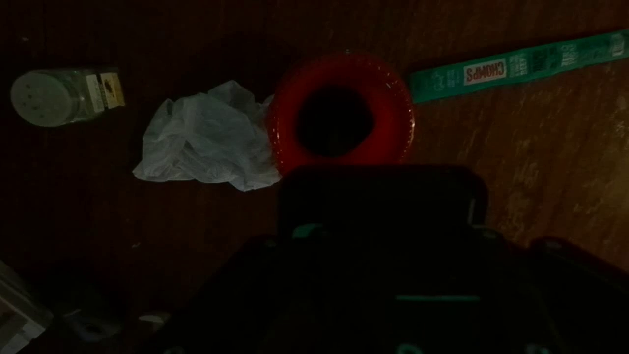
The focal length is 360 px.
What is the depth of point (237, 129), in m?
0.381
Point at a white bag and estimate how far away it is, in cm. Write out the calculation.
Pixel: (206, 146)
Edges: (205, 182), (215, 87)
Apparent size = √((215 − 205)² + (182 − 87)²) = 96 px
True size ≈ 10.3 cm
Distance = focal length × true size ÷ apparent size = 360 × 10.3 ÷ 96 = 38.6 cm
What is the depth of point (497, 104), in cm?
41.1
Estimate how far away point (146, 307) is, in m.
0.455
